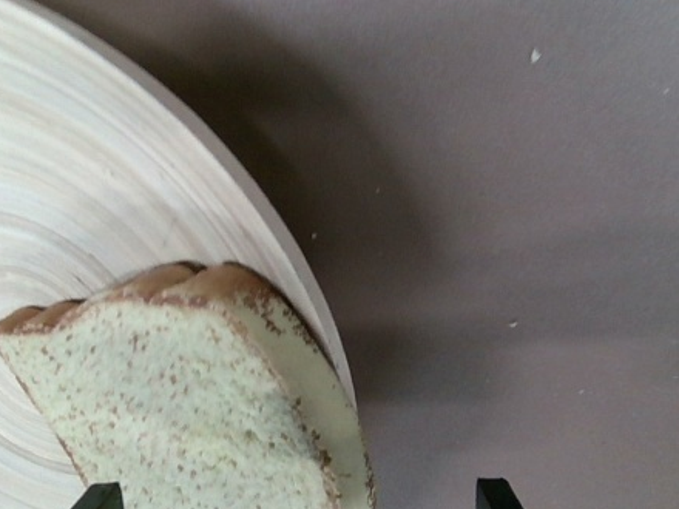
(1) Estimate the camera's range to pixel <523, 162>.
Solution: 18.0 cm.
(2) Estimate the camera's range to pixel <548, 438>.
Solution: 21.6 cm.
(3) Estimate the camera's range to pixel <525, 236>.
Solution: 18.9 cm.
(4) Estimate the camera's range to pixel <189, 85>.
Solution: 19.9 cm.
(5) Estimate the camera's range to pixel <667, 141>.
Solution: 16.7 cm.
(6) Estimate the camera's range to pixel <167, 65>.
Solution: 19.8 cm.
